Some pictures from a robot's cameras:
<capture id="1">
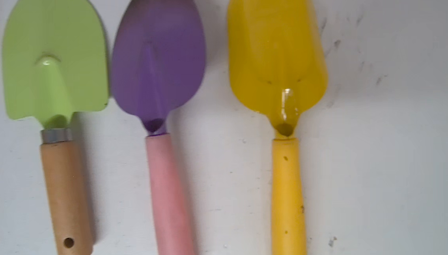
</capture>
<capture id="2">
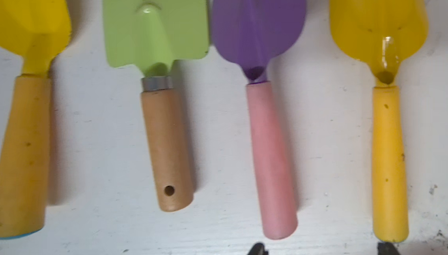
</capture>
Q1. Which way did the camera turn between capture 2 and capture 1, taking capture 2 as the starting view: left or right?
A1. right

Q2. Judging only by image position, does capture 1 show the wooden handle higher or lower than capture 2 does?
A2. lower

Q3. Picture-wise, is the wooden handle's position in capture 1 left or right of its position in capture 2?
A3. left

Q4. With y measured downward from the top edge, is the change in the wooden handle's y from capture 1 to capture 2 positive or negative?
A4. negative

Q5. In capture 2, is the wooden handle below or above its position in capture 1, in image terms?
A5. above

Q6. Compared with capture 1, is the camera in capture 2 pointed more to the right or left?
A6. left

